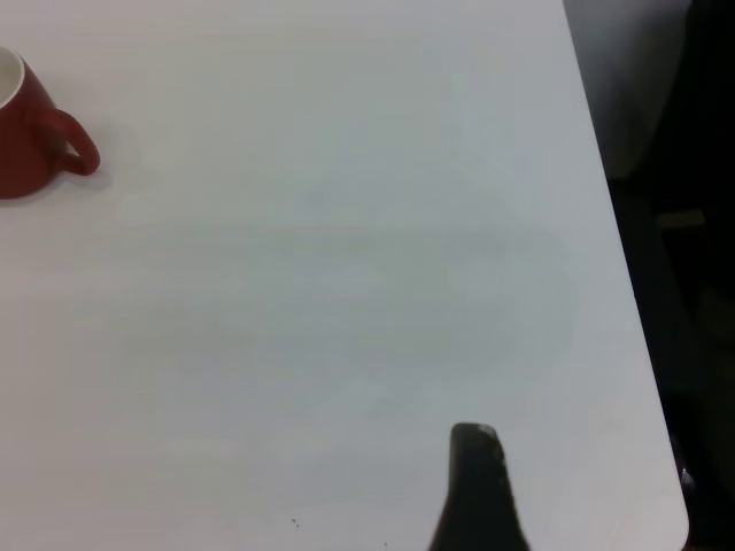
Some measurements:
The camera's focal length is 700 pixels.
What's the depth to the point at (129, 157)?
Roughly 22.0 inches.
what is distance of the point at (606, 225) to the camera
Roughly 21.4 inches.
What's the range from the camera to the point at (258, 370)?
Roughly 18.8 inches.
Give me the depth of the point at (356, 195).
Roughly 21.7 inches.
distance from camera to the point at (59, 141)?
Roughly 20.6 inches.
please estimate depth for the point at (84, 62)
Roughly 23.8 inches.
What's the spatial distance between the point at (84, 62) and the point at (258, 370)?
Roughly 12.9 inches.
